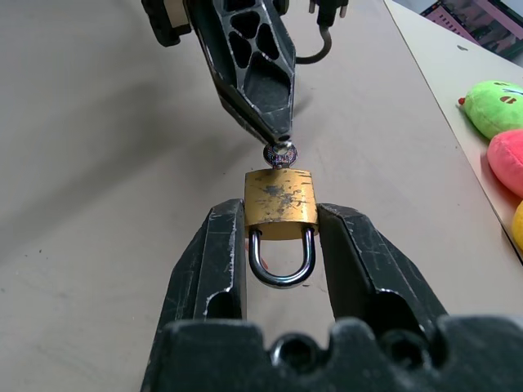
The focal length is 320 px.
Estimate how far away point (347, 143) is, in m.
0.254
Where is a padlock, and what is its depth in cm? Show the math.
Pixel: (280, 202)
Endpoints: (279, 169), (284, 287)
Span in the image = √((284 − 279)² + (287 − 169)²) = 118 px
Real span ≈ 3.7 cm
Distance = focal length × real span ÷ span in the image = 320 × 3.7 ÷ 118 = 10.0 cm
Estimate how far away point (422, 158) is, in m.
0.290
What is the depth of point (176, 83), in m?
0.212
